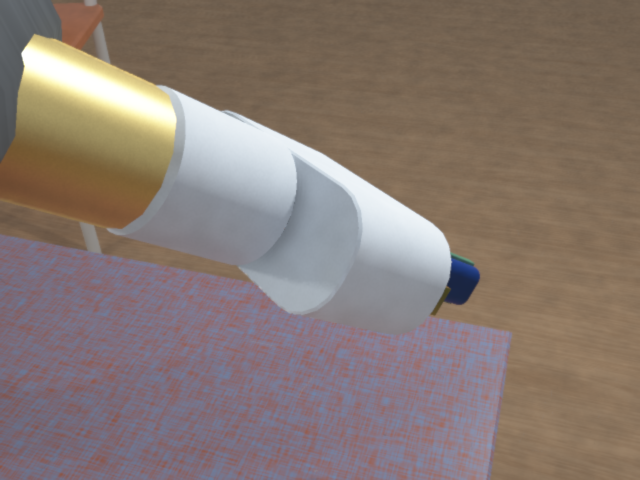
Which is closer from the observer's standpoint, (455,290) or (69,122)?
(69,122)

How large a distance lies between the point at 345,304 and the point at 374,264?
17 mm

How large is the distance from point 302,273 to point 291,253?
0.033 ft

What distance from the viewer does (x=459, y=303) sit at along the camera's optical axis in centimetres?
34.9

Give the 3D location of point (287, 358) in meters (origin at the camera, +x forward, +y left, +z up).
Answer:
(0.474, 0.022, -0.081)

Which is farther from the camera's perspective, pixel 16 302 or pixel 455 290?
pixel 16 302

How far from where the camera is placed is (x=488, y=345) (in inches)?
18.80

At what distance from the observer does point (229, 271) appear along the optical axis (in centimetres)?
153.8

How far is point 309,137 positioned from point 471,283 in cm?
172.1

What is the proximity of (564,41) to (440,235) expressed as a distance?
2562 mm

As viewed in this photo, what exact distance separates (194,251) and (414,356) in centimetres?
26.3

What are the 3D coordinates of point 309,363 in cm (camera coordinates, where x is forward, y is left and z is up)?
(47.0, 0.7, -8.4)

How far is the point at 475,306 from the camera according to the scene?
1.42m

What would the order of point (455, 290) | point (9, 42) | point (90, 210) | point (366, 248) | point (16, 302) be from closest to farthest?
point (9, 42), point (90, 210), point (366, 248), point (455, 290), point (16, 302)

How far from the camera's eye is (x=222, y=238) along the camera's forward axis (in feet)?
0.78

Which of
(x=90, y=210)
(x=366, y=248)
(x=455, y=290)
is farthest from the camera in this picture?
(x=455, y=290)

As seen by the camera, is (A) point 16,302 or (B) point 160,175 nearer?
(B) point 160,175

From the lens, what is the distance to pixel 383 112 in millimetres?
2146

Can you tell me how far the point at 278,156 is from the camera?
24.9cm

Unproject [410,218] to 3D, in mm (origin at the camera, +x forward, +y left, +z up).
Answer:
(262, -34, 8)

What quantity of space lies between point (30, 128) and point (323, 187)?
101 millimetres

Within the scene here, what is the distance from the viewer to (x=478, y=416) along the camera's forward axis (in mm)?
429

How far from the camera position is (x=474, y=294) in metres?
1.45
